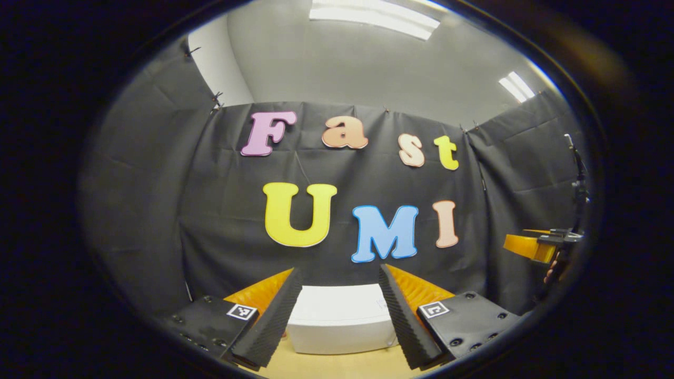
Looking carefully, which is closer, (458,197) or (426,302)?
(426,302)

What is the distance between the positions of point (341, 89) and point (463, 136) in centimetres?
171.0

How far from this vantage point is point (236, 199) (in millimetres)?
715

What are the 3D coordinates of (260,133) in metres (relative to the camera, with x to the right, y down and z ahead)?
(-0.441, -0.391, 0.842)

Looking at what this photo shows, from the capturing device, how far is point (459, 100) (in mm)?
1614

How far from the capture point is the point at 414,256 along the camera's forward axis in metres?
0.776

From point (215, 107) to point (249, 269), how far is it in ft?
4.295

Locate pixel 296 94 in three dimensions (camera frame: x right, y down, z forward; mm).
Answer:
(-603, -1637, 1998)

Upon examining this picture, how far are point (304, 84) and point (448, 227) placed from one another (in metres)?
2.437

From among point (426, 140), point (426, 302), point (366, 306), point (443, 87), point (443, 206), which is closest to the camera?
point (426, 302)

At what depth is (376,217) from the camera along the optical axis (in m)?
0.810

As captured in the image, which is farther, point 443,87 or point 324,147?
point 443,87

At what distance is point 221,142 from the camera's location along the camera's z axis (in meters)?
0.778

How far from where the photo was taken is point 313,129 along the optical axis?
2.934 feet

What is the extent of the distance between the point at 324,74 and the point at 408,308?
2.438m

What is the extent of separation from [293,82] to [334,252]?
235.7cm

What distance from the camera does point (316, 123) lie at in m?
0.908

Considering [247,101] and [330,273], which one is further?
[247,101]

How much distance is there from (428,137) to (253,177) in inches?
45.01

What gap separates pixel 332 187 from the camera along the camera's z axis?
81.7 cm

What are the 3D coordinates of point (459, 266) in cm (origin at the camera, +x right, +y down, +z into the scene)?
(74.1, 50.4, 73.3)

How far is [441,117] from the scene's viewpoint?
203.7 cm

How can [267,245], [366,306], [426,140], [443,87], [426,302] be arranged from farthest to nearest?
[443,87] → [426,140] → [267,245] → [366,306] → [426,302]
